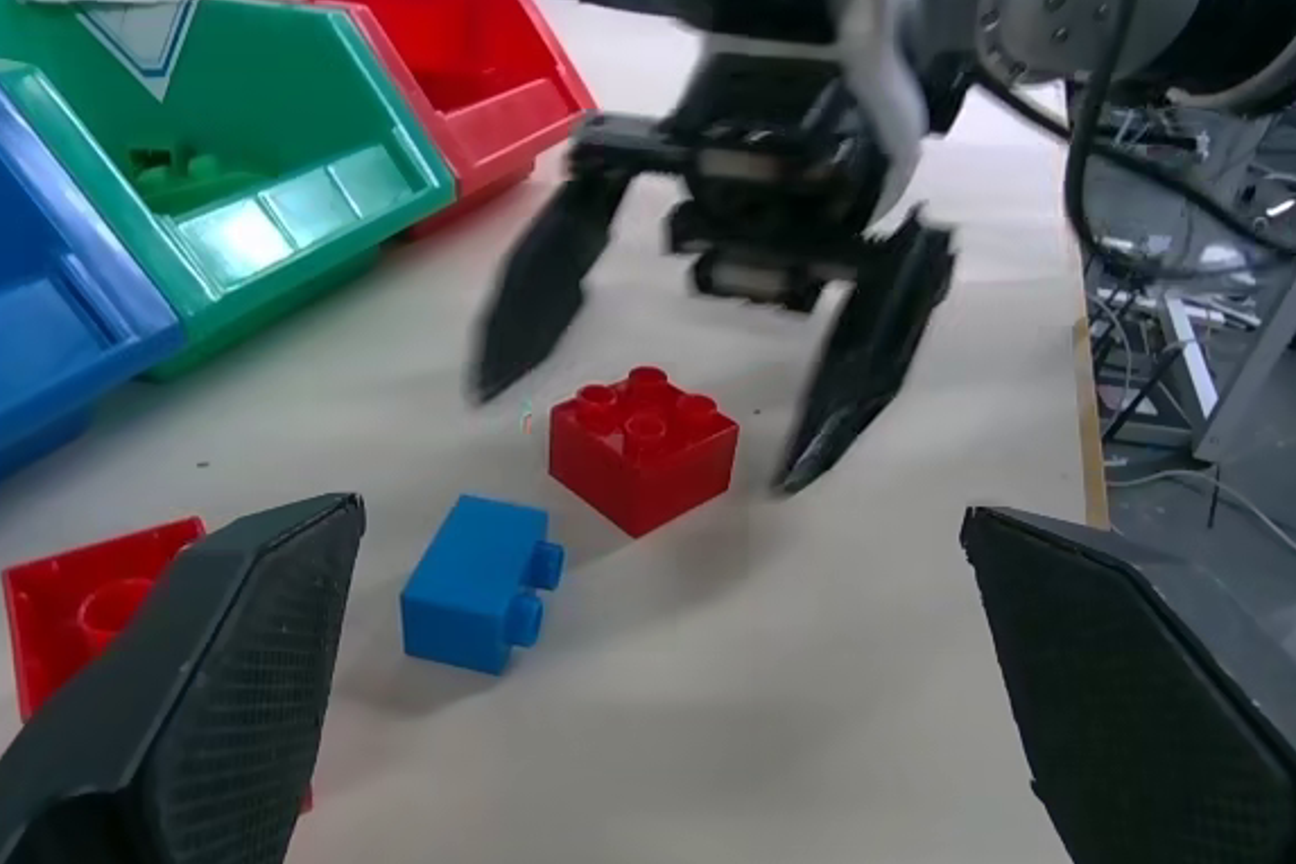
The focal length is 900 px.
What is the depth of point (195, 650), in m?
0.065
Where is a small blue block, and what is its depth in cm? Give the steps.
Location: (471, 605)
Opposite edges: (416, 569), (540, 597)
Apparent size = sqrt((540 - 416)^2 + (597 - 569)^2) = 127 px
True size: about 2.3 cm
Depth = focal length * true size / apparent size = 900 * 2.3 / 127 = 16.3 cm
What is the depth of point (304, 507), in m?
0.091
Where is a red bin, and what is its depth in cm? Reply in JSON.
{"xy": [464, 41], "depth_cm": 39.5}
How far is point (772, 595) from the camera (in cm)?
18.3
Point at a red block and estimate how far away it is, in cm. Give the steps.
Location: (641, 446)
Opposite edges: (577, 396), (711, 497)
Apparent size = sqrt((711 - 577)^2 + (497 - 396)^2) = 168 px
True size: about 3.9 cm
Depth = focal length * true size / apparent size = 900 * 3.9 / 168 = 20.9 cm
